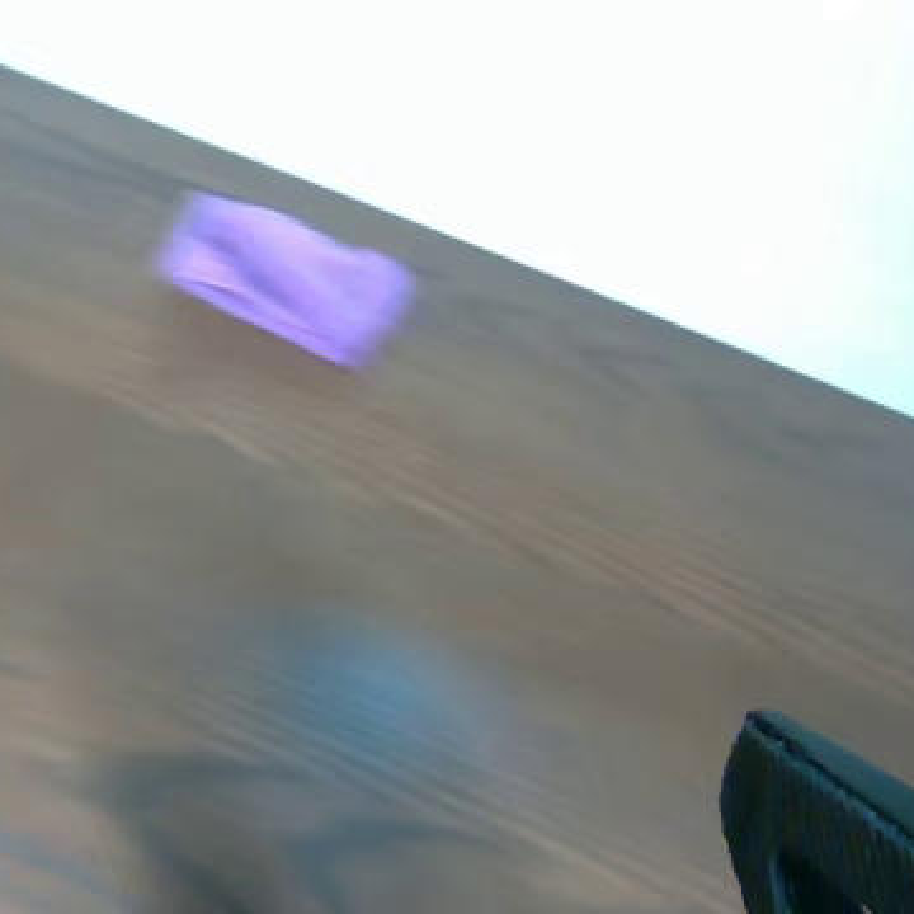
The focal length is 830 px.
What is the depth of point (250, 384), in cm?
56.3
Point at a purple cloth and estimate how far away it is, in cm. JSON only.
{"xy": [321, 290], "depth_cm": 59.8}
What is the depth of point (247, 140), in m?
0.76
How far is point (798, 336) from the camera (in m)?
0.78
